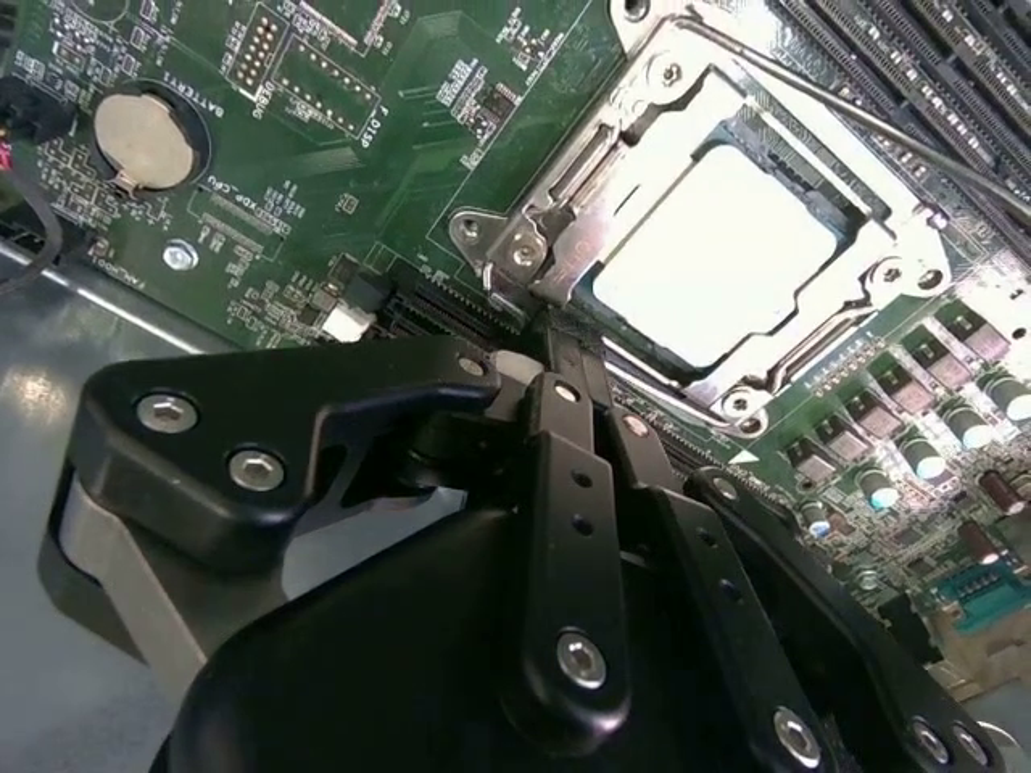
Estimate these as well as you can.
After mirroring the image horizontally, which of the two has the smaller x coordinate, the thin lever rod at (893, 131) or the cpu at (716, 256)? the thin lever rod
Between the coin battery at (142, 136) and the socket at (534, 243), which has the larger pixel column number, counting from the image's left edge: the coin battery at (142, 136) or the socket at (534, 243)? the socket
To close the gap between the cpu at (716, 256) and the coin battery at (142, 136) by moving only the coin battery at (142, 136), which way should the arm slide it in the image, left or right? right
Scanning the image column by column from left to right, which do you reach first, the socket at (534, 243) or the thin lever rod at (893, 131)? the socket
